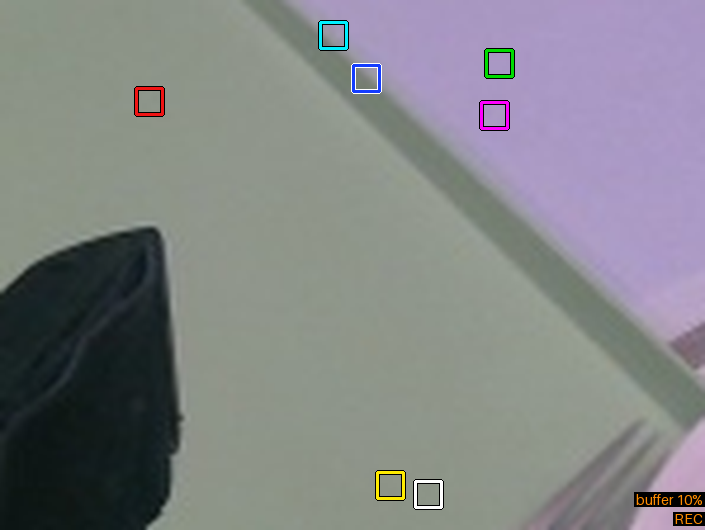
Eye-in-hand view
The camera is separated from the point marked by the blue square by three hundred sixty-six millimetres.
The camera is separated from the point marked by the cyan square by three hundred eighty-six millimetres.
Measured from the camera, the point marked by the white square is two hundred fifty-five millimetres away.
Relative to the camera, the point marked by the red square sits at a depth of three hundred seventy-nine millimetres.
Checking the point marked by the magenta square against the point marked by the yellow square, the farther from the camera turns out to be the point marked by the magenta square.
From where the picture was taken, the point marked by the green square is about four hundred one millimetres away.
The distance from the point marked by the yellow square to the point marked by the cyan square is one hundred ninety-one millimetres.
